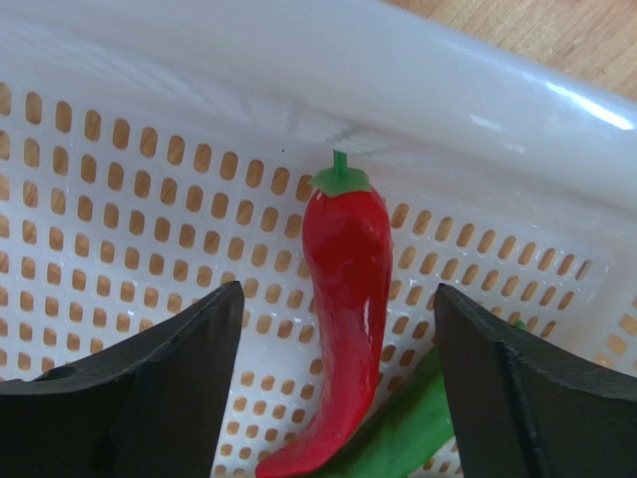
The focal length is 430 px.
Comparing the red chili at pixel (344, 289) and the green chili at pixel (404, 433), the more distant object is the green chili.
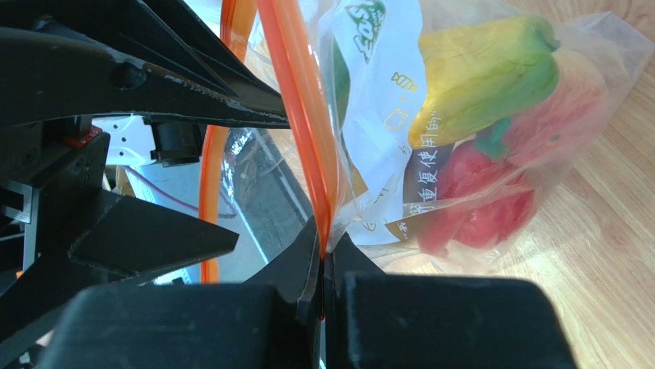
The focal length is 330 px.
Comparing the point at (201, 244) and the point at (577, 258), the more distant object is the point at (577, 258).
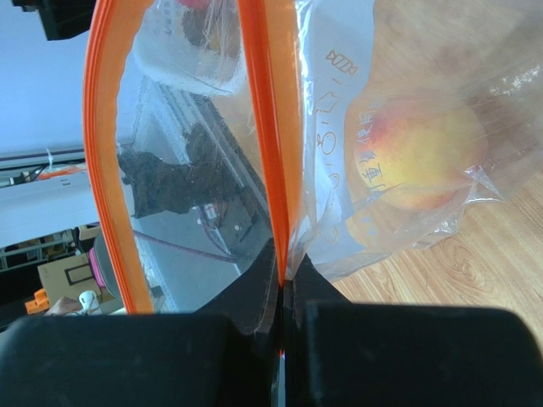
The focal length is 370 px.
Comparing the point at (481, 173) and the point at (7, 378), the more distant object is the point at (481, 173).
